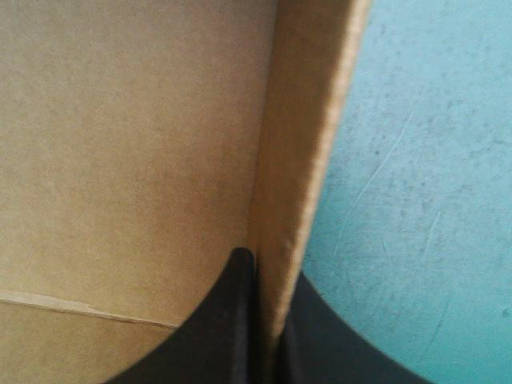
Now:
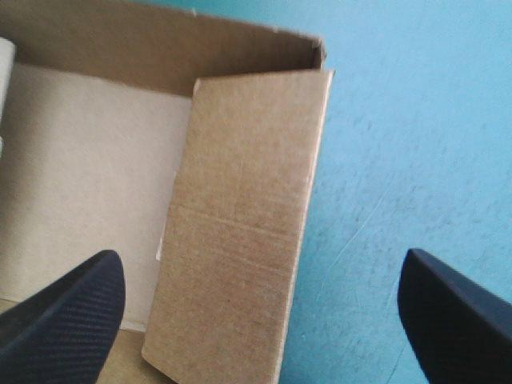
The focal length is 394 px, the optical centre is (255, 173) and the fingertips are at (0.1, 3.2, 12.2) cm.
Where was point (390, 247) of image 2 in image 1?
[423, 182]
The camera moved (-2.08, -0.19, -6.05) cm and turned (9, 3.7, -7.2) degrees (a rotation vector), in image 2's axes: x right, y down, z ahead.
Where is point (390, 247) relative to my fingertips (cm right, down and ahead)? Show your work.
Match in image 1: (423, 182)
Lens distortion: small
With the camera's turn undone = (423, 182) rotated by (-9, -3.7, 7.2) degrees = (390, 263)
Disparity in y = 263 - 247 = 16 px
Pixels from centre = 263 - 173 = 90 px
Depth = (focal length * move down - pixels from centre * move ahead) / disparity = (394 * (-0.19) - 90 * (-6.05)) / 16 = (-74.86 - (-544.5)) / 16 = 469.64 / 16 = 29.4 cm
Right of the camera = (x - centre x) * depth / focal length = (390 - 255) * 29.4 / 394 = 10.1 cm
Down from the camera = (y - centre y) * depth / focal length = (247 - 173) * 29.4 / 394 = 5.5 cm
From the fingertips = (right, down, depth) - fingertips = (10.1, 5.5, 29.4) - (0.1, 3.2, 12.2) = (10.0, 2.3, 17.2) cm
Would closing now pinch that exact spot? no
